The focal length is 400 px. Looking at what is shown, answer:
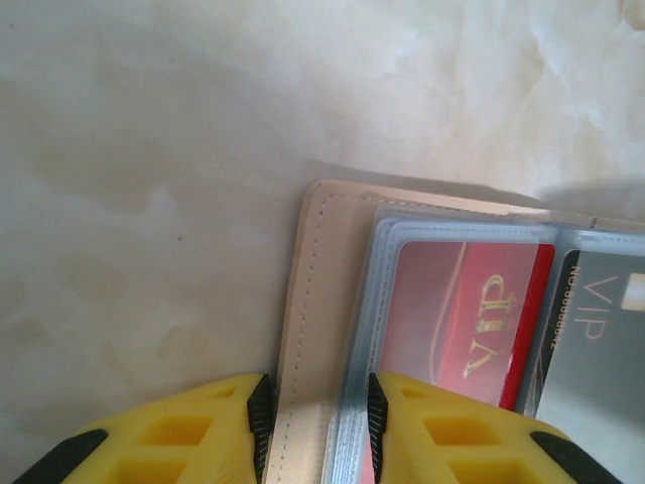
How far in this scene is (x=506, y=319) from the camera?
0.108 m

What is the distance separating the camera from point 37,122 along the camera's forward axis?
0.061 metres

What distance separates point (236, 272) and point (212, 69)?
0.039 metres

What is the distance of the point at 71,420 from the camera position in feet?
0.246

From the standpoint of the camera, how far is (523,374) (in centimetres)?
11.8

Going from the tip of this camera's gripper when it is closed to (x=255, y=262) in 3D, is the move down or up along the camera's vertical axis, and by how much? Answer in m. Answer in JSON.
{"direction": "up", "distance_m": 0.031}

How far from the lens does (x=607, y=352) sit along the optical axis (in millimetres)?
131

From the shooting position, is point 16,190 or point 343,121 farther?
point 343,121

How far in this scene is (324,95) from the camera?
0.264ft

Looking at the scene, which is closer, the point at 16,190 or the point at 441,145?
the point at 16,190

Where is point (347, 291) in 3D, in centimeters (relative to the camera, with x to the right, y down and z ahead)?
(0.7, 1.0, 9.0)

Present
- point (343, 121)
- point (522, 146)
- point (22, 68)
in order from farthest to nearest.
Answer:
point (522, 146), point (343, 121), point (22, 68)

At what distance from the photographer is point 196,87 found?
0.070 metres

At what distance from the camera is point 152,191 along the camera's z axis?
0.071 metres

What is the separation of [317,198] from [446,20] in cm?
5.1

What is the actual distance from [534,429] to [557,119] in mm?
90

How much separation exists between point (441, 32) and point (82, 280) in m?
0.091

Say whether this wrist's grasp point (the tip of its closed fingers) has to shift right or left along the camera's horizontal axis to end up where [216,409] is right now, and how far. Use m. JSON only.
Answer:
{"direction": "left", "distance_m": 0.019}

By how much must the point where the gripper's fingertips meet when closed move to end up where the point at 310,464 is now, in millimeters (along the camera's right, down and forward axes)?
(-2, 19, 3)

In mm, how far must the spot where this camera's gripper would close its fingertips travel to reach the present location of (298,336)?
16

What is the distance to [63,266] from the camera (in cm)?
6.8

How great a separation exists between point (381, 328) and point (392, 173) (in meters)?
0.036

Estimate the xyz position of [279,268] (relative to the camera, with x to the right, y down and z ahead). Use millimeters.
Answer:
(-8, 5, 86)

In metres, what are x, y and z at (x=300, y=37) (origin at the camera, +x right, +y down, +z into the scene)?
(-0.003, -0.040, 0.076)

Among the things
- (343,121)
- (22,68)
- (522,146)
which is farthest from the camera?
(522,146)

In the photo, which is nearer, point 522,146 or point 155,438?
point 155,438
